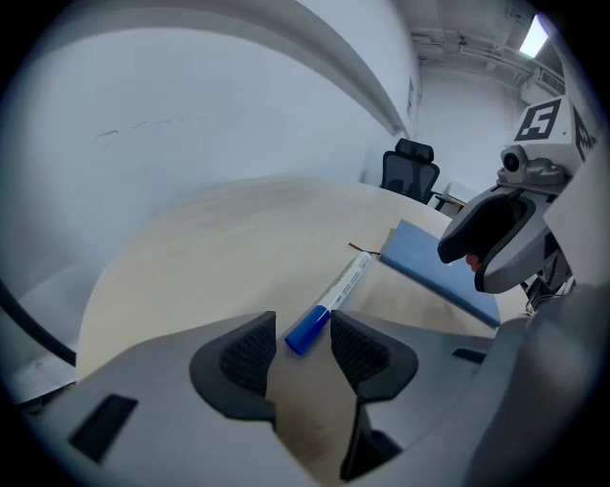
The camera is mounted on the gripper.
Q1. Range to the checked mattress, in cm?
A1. I can't see the checked mattress here.

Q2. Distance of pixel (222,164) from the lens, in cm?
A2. It's about 47.9 cm away.

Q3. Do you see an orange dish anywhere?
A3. nope

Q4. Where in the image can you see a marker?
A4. (342,286)

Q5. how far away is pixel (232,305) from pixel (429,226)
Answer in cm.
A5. Best guess: 48.7 cm.

